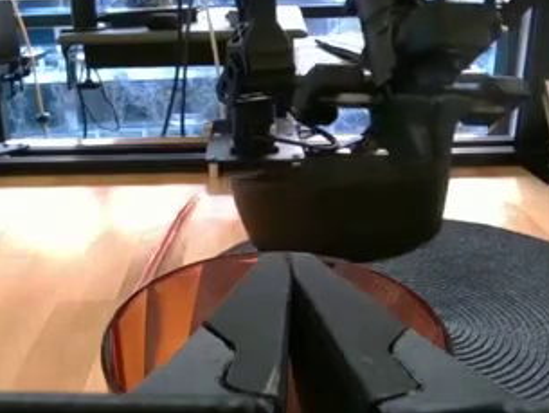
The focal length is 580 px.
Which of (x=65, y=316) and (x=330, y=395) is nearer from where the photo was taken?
(x=330, y=395)

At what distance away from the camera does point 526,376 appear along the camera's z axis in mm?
384

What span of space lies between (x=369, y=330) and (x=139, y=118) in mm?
3204

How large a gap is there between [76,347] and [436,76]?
0.337m

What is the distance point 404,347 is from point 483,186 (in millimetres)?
709

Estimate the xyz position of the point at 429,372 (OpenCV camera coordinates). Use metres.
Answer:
(0.016, 0.018, 0.065)

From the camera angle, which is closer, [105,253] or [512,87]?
[512,87]

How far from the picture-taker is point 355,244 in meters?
0.474

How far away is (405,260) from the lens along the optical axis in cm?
52.8

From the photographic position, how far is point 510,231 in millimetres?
582

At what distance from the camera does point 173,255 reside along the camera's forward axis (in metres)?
0.562

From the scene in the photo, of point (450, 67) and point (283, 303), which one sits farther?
point (450, 67)

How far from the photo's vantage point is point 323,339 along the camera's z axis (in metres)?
0.078

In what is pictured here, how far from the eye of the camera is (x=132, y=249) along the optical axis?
577mm

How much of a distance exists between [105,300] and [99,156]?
385 millimetres

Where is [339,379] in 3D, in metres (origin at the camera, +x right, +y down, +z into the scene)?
(0.008, 0.021, 0.071)

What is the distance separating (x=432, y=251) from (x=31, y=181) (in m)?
0.535

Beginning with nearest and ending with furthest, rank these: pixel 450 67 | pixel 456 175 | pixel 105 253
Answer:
1. pixel 450 67
2. pixel 105 253
3. pixel 456 175

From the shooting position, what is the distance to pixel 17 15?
2.154 meters

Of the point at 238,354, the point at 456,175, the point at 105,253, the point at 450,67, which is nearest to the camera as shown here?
the point at 238,354

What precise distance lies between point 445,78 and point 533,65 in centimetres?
34.8

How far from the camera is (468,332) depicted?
0.427 m

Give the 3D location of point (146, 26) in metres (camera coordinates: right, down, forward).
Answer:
(-0.253, -0.354, 1.116)
